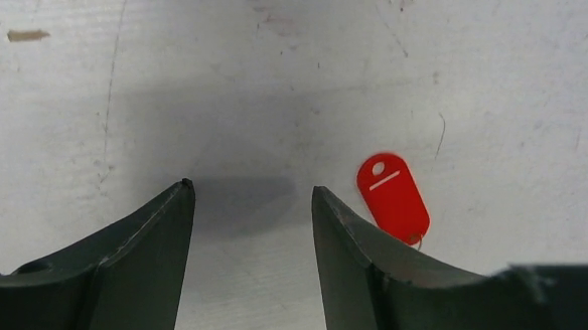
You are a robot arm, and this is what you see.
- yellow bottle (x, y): not in this picture
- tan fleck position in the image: (27, 35)
